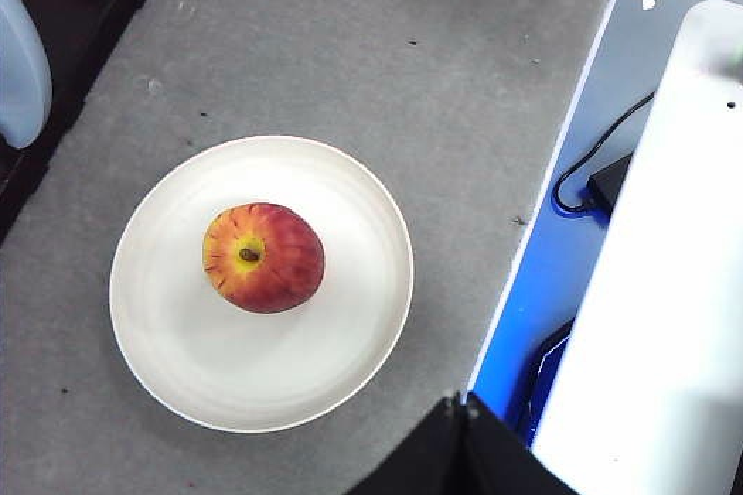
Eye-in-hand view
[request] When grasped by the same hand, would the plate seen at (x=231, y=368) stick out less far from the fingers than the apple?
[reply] No.
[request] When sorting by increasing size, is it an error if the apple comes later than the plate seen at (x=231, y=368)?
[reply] Yes.
